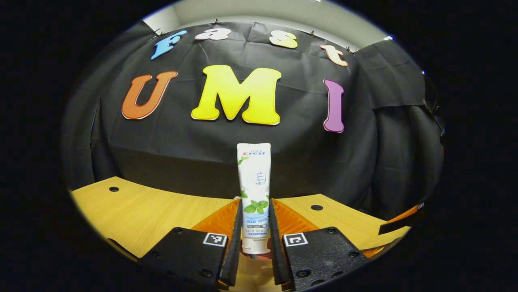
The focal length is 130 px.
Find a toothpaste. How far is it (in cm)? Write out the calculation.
Pixel: (254, 190)
Edge pixels: (240, 199), (269, 198)
Span in pixels = √((269 - 240)² + (199 - 198)²) = 29 px
Real span ≈ 2.9 cm
Distance = focal length × real span / span in pixels = 130 × 2.9 / 29 = 13.0 cm
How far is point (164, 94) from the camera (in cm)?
40.2
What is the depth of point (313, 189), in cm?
58.5
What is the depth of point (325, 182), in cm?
60.3
